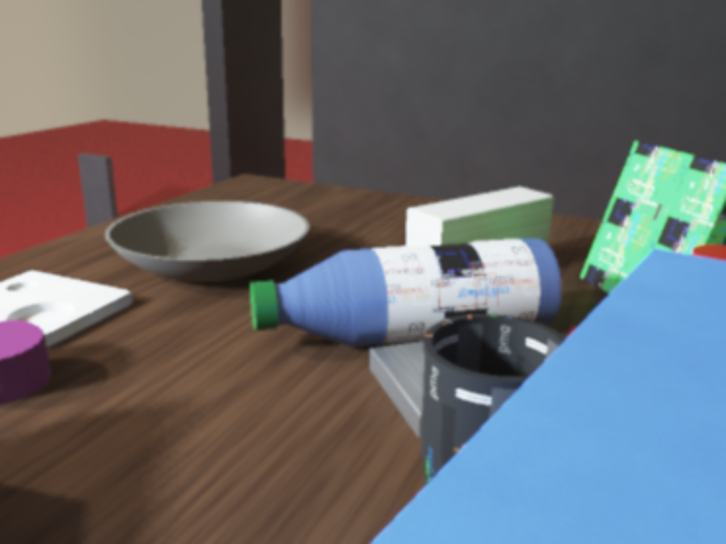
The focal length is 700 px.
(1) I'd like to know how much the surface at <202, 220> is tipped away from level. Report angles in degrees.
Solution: 46
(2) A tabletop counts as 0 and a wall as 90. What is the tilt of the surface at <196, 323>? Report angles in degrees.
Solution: 0
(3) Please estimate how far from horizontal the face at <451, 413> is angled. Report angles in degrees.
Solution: 89
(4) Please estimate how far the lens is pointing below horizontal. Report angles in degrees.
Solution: 21
